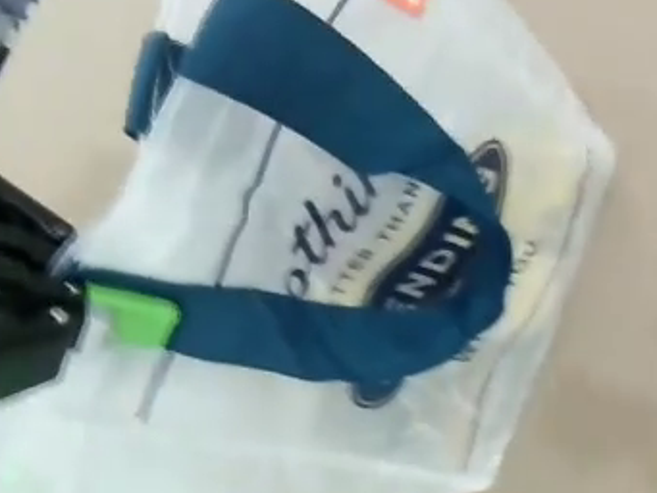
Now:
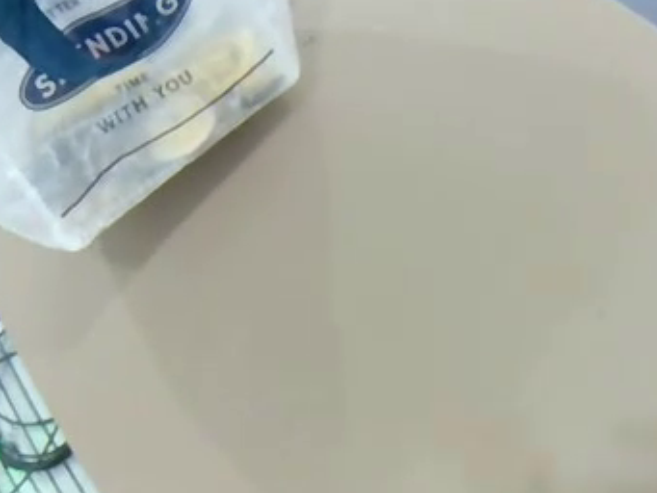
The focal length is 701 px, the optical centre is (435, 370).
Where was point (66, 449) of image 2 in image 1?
hidden
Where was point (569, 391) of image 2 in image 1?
[656, 317]
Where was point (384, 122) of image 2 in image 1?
hidden
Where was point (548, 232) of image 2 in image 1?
[604, 146]
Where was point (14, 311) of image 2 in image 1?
hidden
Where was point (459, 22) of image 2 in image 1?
out of view
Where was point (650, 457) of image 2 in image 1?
out of view
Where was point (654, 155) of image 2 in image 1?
out of view
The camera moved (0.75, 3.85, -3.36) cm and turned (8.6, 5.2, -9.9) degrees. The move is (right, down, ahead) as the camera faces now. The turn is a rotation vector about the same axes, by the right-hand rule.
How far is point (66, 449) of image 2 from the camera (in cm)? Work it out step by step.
Same point in image 1: hidden, so can't triangulate
Estimated depth ~ 70.1 cm
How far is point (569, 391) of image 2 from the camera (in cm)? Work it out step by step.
Same point in image 1: (656, 317)
Lens distortion: too large to triangulate
Estimated depth ~ 47.5 cm
